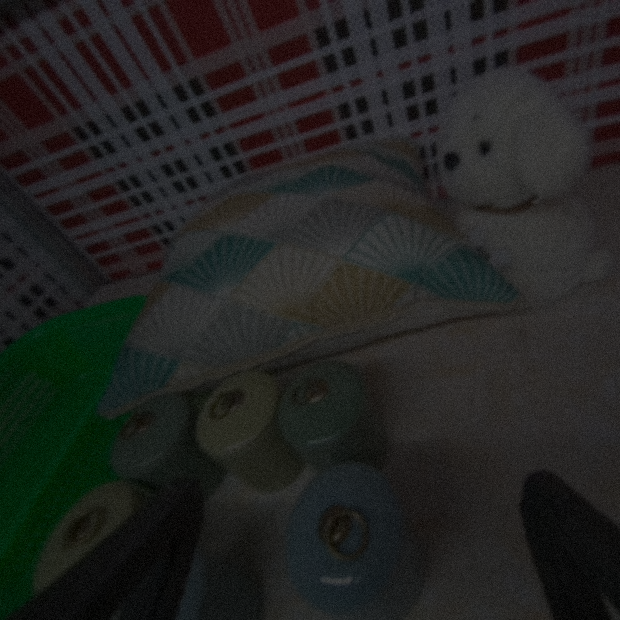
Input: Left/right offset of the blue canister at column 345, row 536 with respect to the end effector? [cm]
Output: 0.7 centimetres left
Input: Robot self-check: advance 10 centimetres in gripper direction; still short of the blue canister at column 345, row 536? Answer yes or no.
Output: No
